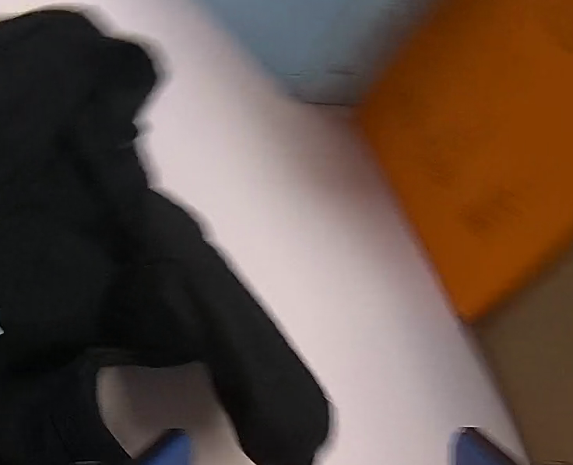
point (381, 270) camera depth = 12.1 inches
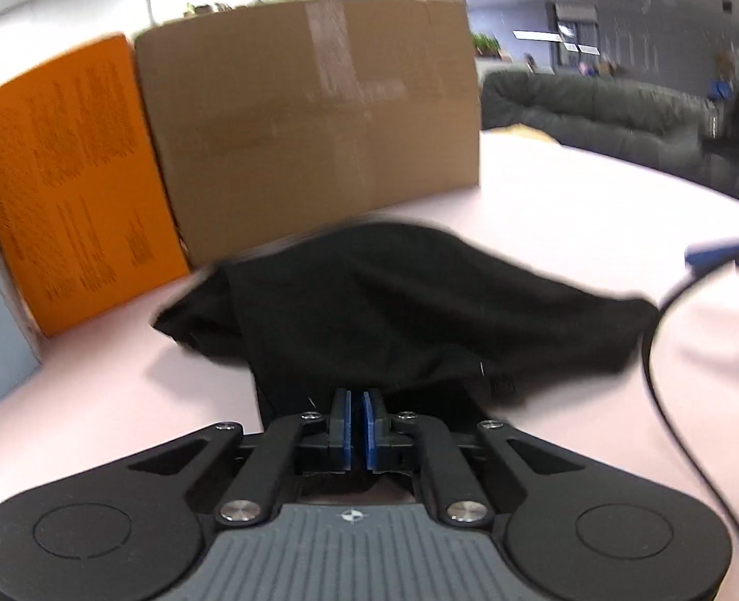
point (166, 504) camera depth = 2.2 inches
